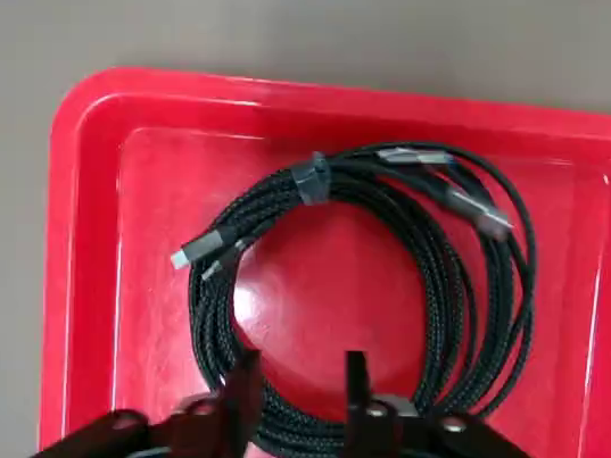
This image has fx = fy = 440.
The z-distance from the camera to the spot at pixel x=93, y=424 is 10 centimeters.
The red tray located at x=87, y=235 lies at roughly 23 centimeters from the camera.
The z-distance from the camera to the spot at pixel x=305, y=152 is 25 centimeters.
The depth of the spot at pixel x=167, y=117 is 24 centimeters.
